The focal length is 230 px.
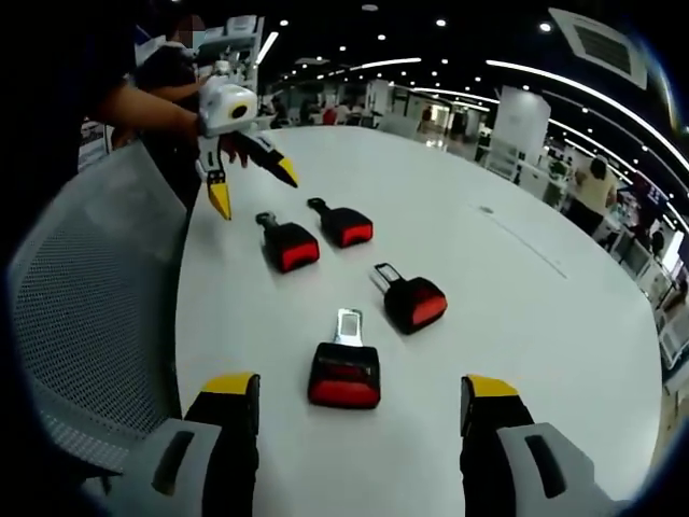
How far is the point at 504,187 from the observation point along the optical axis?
723 millimetres

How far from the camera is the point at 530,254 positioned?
35.0 cm

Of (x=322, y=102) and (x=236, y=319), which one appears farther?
(x=322, y=102)

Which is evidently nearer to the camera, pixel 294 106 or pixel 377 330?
pixel 377 330

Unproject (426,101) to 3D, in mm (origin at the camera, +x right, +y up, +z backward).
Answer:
(1981, 4435, -4652)

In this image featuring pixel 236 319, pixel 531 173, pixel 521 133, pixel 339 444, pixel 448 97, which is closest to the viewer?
pixel 339 444

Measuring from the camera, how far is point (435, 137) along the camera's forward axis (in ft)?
15.613

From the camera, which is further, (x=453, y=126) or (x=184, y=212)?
(x=453, y=126)

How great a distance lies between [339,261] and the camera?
0.281m

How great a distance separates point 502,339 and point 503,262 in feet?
0.547

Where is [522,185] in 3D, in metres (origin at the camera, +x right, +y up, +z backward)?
(2.500, 1.219, -2.510)

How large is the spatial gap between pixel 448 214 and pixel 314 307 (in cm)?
34.0

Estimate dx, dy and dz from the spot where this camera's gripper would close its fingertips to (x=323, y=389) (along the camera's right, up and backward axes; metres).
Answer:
(-0.024, -0.021, -0.016)

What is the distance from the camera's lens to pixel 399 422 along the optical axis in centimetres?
14.2

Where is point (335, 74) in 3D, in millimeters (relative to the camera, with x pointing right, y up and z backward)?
(-451, 5197, -4485)

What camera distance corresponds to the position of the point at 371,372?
14.9 cm

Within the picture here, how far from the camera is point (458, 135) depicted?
184.90 inches

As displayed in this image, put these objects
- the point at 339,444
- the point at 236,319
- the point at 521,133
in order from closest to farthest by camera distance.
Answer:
the point at 339,444 → the point at 236,319 → the point at 521,133

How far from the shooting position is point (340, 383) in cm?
14.3

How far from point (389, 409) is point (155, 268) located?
1.032ft

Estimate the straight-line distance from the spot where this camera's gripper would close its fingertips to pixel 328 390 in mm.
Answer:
34

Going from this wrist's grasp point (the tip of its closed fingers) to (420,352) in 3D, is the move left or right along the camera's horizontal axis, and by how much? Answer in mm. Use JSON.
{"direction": "right", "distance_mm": 58}

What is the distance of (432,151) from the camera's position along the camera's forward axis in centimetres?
105.1

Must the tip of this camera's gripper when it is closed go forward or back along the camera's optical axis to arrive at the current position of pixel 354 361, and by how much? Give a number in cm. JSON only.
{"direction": "forward", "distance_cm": 2.7}

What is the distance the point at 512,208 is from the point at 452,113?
598.7 centimetres

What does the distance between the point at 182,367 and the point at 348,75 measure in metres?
6.817

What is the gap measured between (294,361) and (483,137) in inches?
227.69
